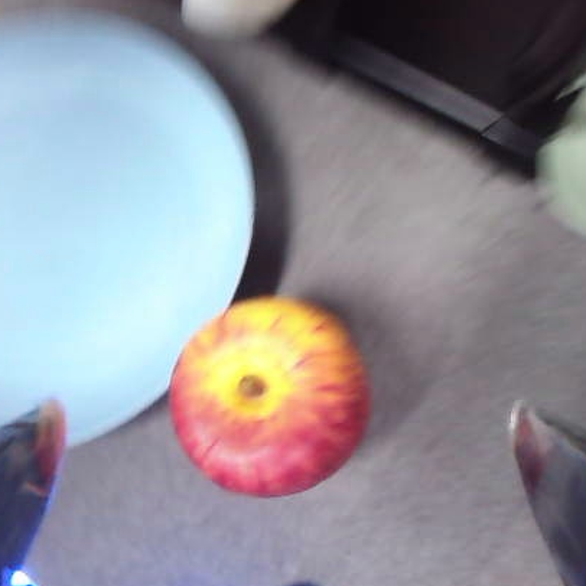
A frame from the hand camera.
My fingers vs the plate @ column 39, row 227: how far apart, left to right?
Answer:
12.0 centimeters to the left.
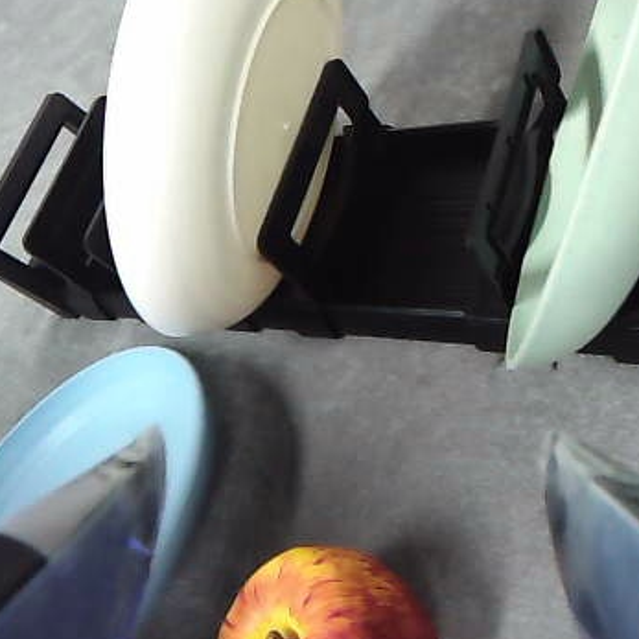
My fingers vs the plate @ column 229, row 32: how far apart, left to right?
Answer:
4.5 centimeters to the left.
